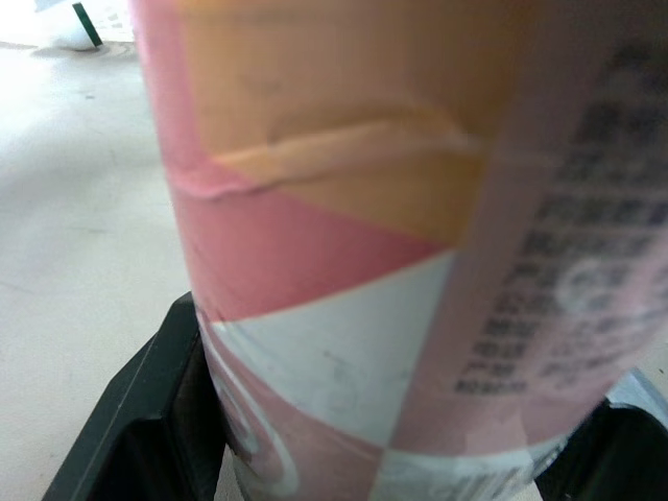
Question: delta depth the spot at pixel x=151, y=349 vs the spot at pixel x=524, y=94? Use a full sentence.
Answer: Behind the spot at pixel x=524, y=94, at a greater camera distance, sits the spot at pixel x=151, y=349, by 26 mm.

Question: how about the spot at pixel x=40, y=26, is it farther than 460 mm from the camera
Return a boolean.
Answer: False

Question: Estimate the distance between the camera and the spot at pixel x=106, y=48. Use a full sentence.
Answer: The distance from the camera to the spot at pixel x=106, y=48 is 272 mm.

